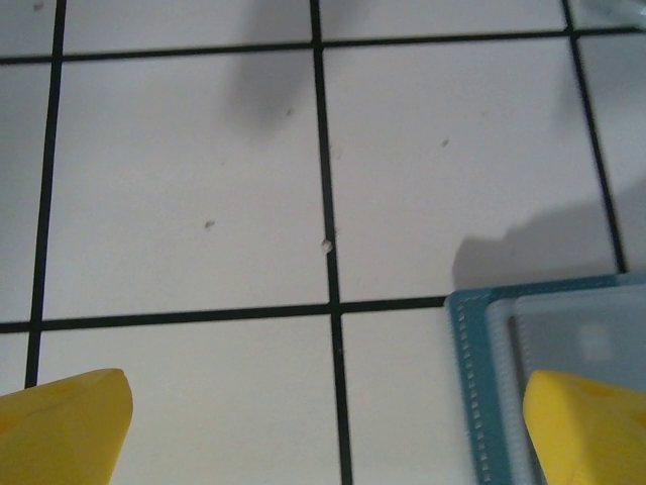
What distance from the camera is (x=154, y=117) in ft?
0.48

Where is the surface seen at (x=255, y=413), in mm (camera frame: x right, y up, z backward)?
(-21, -54, -127)

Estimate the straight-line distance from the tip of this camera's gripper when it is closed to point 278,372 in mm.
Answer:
39

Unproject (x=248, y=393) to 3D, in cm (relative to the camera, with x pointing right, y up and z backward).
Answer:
(-2.3, -4.8, -12.8)

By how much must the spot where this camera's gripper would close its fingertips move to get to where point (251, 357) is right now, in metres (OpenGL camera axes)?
(-0.024, -0.002, -0.036)

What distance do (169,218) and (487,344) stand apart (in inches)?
4.52

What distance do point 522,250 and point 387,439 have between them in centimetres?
7.8

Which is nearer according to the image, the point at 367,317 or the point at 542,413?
the point at 542,413

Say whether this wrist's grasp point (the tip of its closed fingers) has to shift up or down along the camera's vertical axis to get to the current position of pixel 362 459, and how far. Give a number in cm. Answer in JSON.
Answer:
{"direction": "down", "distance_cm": 3.3}

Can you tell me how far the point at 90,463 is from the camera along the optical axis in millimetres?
79

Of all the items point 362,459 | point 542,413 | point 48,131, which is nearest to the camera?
point 542,413

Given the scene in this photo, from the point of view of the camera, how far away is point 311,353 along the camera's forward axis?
0.13 meters

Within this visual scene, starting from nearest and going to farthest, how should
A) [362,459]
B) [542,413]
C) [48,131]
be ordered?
[542,413] → [362,459] → [48,131]

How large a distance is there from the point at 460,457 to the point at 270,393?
0.207ft

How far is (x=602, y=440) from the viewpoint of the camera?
70 millimetres

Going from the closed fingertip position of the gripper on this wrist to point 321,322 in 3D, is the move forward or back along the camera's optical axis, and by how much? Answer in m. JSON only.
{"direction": "forward", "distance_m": 0.039}

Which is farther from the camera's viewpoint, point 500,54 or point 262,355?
point 500,54

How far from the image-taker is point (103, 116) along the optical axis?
147 mm

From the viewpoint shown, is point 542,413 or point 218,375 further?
point 218,375

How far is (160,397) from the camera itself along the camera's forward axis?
0.418 ft

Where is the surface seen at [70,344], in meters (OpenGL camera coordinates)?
(-0.083, -0.033, -0.130)

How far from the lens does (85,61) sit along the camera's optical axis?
0.496ft

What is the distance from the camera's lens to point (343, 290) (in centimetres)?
13.4

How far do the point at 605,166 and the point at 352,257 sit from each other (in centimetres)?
9.8

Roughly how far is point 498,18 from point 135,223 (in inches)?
6.23

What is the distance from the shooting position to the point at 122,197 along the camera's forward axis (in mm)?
140

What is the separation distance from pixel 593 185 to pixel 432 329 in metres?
0.08
